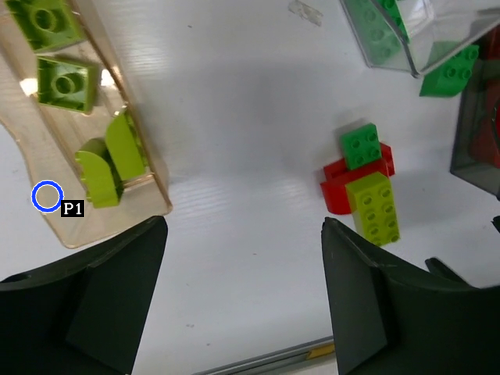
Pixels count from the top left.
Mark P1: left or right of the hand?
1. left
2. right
1.

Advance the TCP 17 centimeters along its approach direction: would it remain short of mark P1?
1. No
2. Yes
1.

